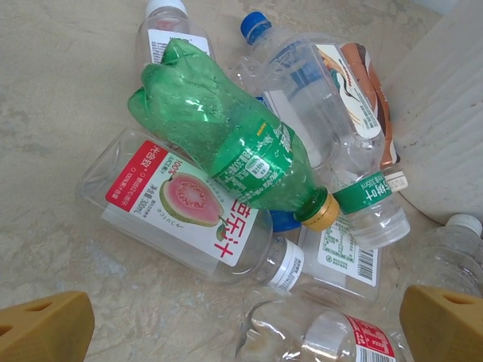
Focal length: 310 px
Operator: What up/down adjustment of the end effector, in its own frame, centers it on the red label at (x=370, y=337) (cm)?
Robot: 10.2cm down.
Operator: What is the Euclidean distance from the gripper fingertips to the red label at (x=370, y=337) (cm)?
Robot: Approximately 14.7cm.
